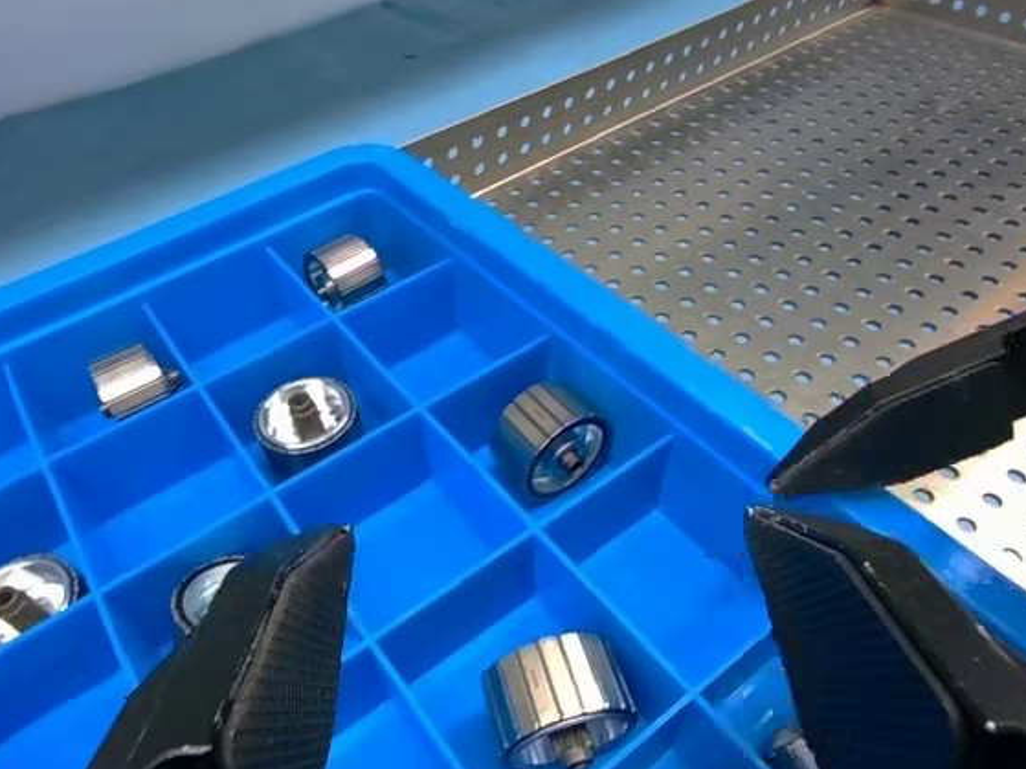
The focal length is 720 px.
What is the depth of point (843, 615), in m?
0.08
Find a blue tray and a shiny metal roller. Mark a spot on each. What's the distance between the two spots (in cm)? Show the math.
Blue tray: at (219, 289), depth ≈ 27.4 cm
Shiny metal roller: at (558, 696), depth ≈ 16.8 cm
Difference across the image ≈ 16.7 cm
Depth difference = 27.4 - 16.8 = 10.6 cm
Straight-line distance = sqrt(difference across the image^2 + depth difference^2) = sqrt(16.7^2 + 10.6^2) = 19.8 cm
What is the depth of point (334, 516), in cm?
22.8
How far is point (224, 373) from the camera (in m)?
0.24
